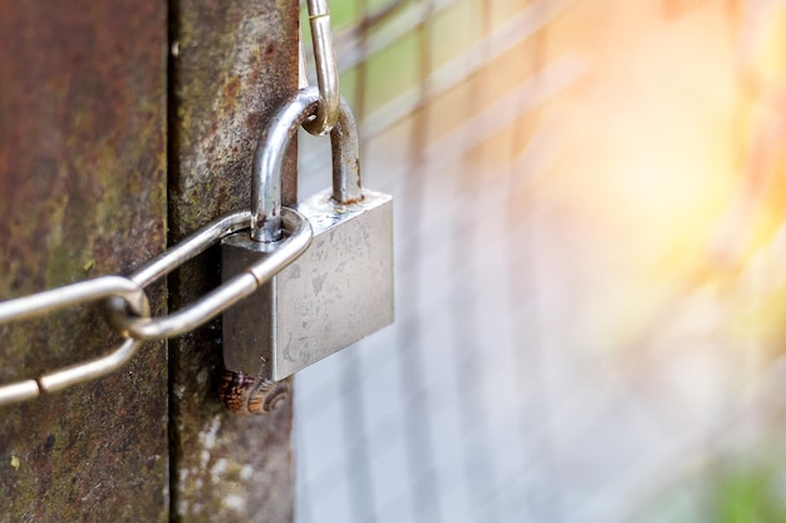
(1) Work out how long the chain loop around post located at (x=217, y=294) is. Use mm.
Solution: About 54 mm.
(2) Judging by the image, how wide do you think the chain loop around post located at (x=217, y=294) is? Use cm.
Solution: About 2.0 cm.
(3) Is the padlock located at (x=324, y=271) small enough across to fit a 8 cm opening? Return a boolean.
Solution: True
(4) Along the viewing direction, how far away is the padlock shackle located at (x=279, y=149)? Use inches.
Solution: About 17.8 in.
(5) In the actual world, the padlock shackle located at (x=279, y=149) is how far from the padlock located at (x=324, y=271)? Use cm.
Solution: About 4.2 cm.
